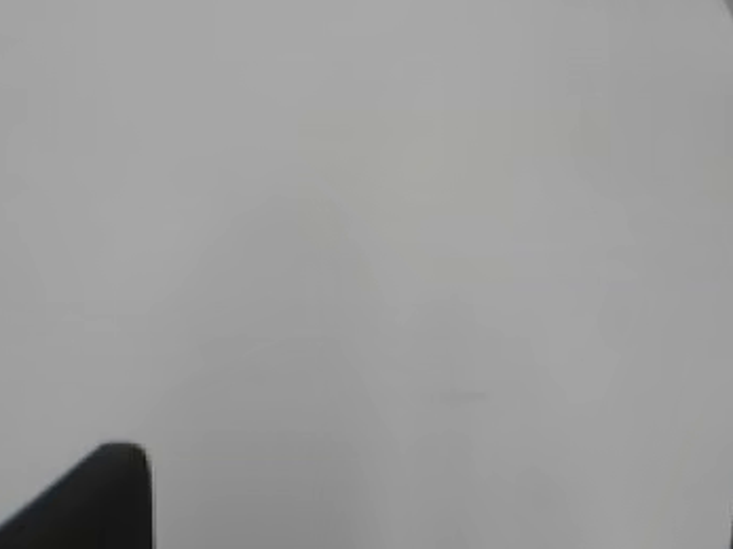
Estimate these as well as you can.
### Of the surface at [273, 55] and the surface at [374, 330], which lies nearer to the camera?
surface at [374, 330]

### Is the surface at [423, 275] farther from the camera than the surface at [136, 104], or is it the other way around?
surface at [136, 104]

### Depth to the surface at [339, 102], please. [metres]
0.528

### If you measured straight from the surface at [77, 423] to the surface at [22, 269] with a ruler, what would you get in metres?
0.089

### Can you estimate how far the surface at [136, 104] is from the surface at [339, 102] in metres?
0.103

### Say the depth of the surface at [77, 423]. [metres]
0.411

